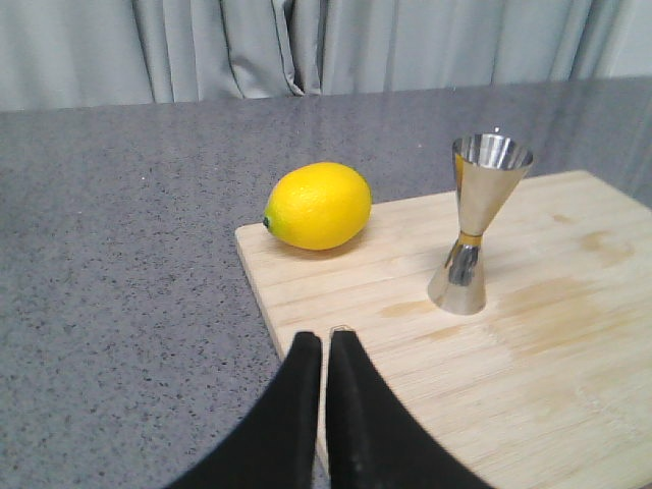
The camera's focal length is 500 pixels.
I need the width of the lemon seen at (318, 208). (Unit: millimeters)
75 millimeters or so.
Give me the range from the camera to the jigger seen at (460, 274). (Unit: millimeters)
About 337 millimeters.
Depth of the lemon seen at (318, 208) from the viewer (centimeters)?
36 centimeters or so.
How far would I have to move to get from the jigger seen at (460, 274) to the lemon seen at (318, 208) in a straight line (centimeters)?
Best guess: 11 centimeters.
